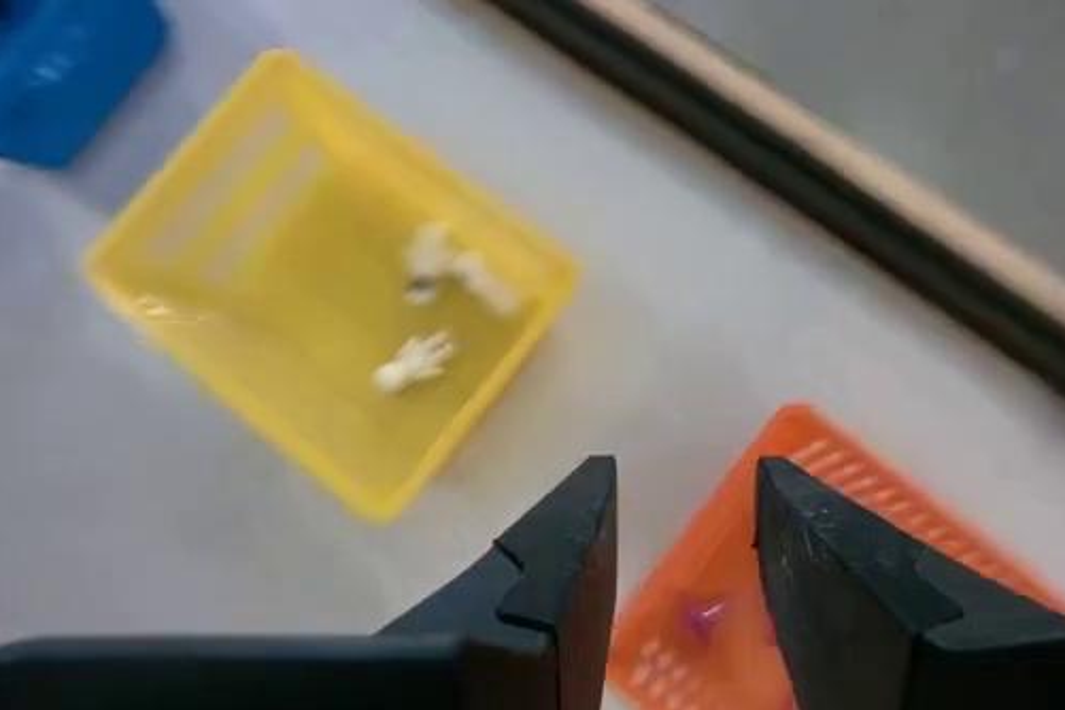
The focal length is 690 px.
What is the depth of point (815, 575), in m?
0.081
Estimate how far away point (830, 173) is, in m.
0.290
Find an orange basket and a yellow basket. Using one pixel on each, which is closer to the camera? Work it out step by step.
Orange basket: pixel (694, 666), depth: about 26.8 cm
Yellow basket: pixel (245, 262), depth: about 29.6 cm
Compare the depths: 26.8 < 29.6
Closer: orange basket
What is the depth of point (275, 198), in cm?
29.1
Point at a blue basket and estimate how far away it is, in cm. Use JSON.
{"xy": [56, 56], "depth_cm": 28.2}
